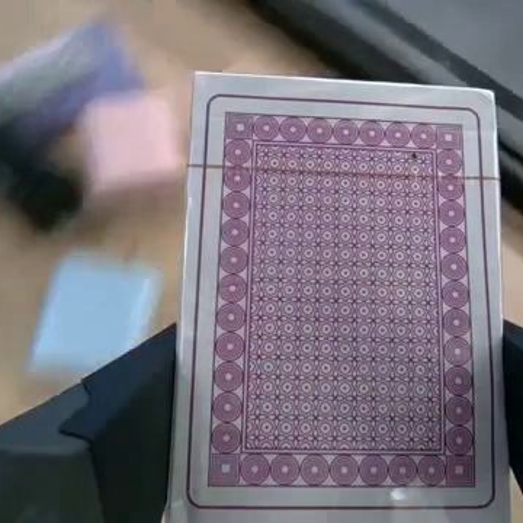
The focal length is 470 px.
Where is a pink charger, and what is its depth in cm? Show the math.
Position in the image: (128, 122)
Endpoints: (87, 147), (176, 133)
Apparent size = sqrt((176 - 87)^2 + (147 - 133)^2) = 90 px
Real size: about 3.8 cm
Depth = focal length * real size / apparent size = 470 * 3.8 / 90 = 19.8 cm
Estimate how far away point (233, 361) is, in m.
0.090
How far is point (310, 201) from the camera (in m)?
0.098
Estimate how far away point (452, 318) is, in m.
0.094
